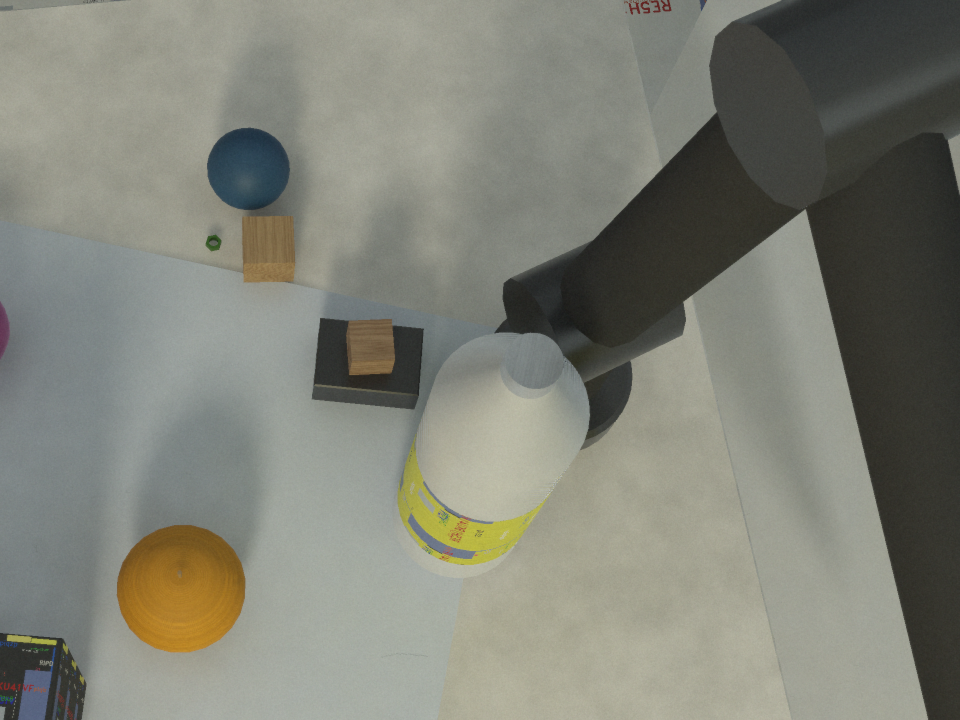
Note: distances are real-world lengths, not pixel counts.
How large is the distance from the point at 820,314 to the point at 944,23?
2.108 feet

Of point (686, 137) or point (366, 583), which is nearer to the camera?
point (366, 583)

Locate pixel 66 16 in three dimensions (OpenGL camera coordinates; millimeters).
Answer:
(-298, 247, -1230)

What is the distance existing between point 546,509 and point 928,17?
57.7cm

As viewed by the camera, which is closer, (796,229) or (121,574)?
(121,574)

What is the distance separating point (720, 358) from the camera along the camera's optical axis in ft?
4.956

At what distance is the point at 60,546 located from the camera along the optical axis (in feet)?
3.617

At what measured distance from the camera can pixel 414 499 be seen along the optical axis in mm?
1035

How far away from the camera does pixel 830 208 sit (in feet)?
2.195

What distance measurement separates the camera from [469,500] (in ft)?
3.131

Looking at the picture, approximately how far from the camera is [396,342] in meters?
1.147

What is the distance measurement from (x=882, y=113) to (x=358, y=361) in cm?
53.3

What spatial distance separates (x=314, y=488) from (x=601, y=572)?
20.1 centimetres

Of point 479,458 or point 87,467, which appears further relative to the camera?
point 87,467

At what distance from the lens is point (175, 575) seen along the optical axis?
1.033 meters

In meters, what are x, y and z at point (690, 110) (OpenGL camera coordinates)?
(0.185, 0.220, -1.504)

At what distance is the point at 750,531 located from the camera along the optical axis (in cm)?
149.2
